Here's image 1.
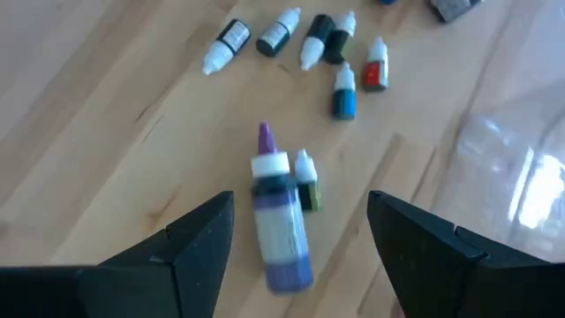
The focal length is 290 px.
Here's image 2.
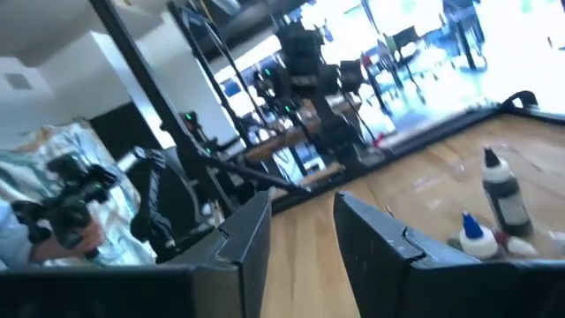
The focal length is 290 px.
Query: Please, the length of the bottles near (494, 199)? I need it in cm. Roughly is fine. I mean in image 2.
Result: Approximately 12 cm.
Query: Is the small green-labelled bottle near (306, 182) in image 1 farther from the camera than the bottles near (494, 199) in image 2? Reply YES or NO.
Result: NO.
